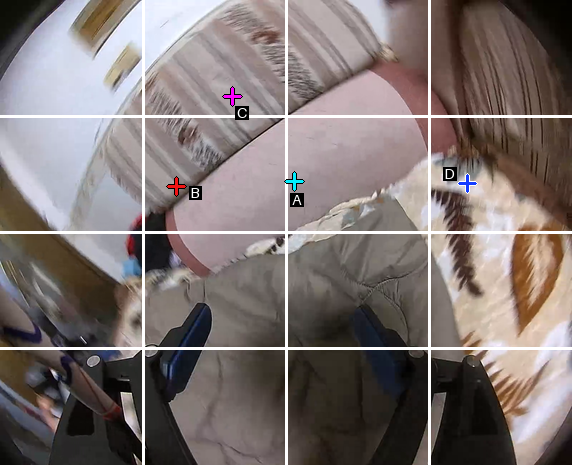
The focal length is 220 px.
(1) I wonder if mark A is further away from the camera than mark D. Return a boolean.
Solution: True
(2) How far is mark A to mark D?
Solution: 32.9 centimetres
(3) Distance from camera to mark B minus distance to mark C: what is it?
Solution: 12.2 centimetres
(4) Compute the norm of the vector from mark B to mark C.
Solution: 26.4 centimetres
